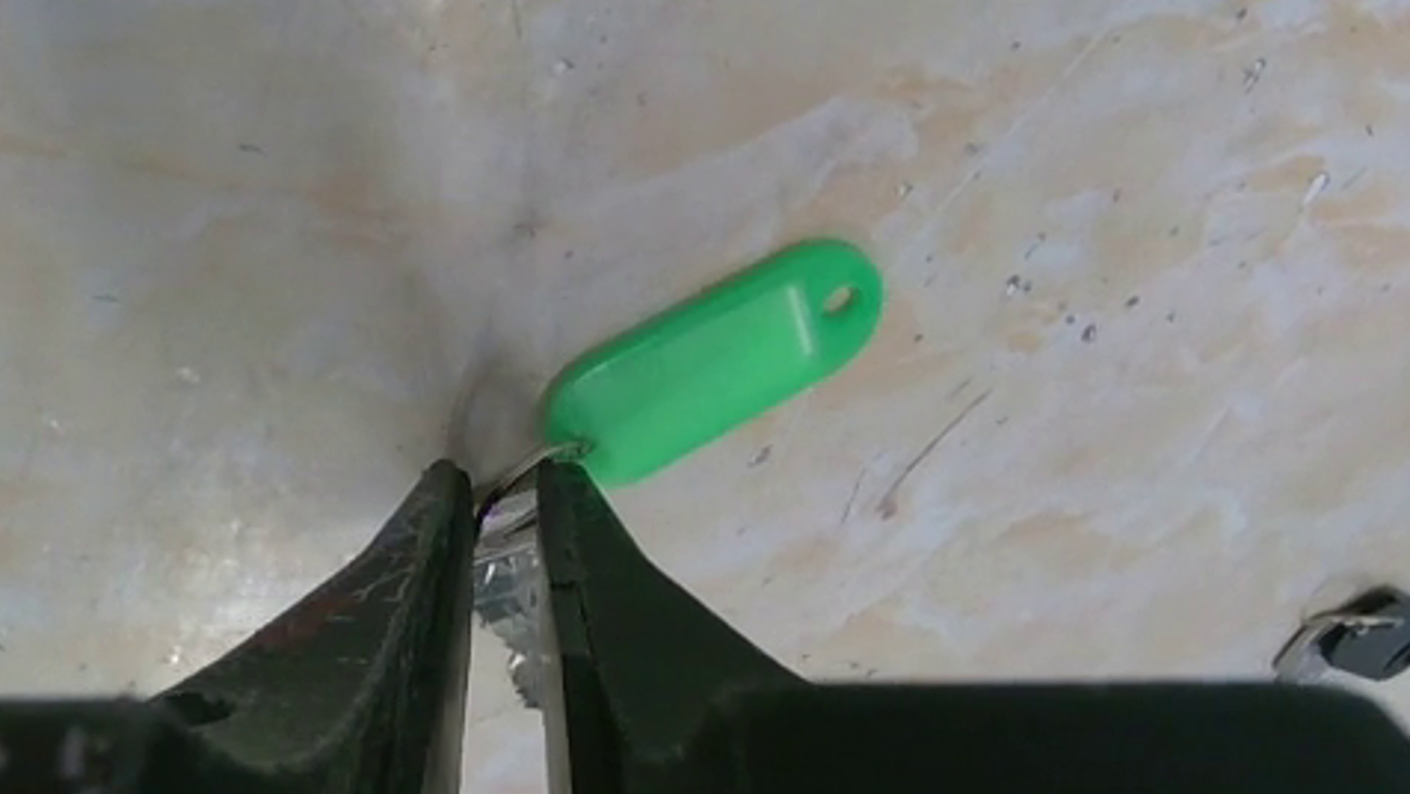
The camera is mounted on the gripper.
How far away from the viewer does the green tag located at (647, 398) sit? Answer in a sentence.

The distance from the camera to the green tag located at (647, 398) is 15.2 centimetres.

